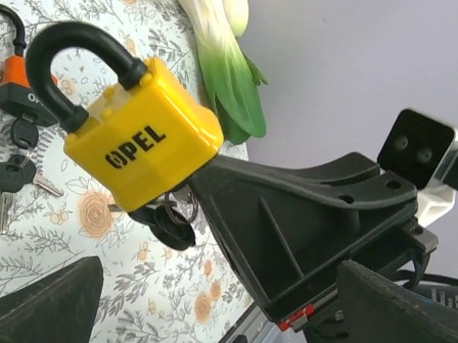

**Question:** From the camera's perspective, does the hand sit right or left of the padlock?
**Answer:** Right

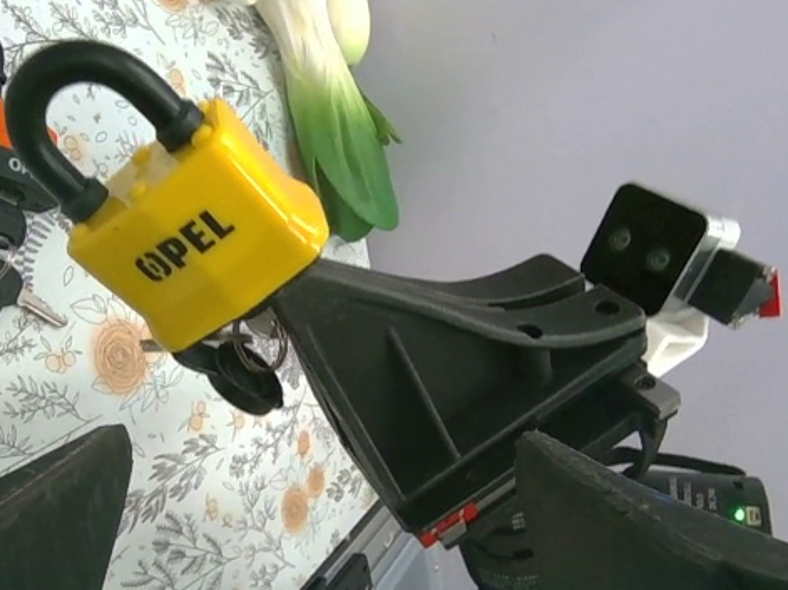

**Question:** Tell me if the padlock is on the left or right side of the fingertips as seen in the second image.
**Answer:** Left

